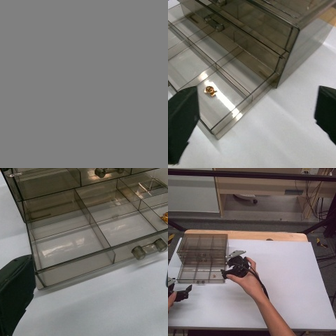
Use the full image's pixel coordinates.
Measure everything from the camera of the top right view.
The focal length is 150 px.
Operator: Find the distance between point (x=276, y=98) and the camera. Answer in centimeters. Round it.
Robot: Looks like 21 cm.
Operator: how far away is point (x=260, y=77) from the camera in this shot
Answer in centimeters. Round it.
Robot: That's 23 cm.
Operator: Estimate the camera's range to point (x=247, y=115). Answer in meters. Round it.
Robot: About 0.20 m from the camera.
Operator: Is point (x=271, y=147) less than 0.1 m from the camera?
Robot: No.
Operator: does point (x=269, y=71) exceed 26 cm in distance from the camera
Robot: No.
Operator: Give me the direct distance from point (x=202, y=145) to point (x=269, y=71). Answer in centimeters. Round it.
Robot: Straight line: 12 cm.
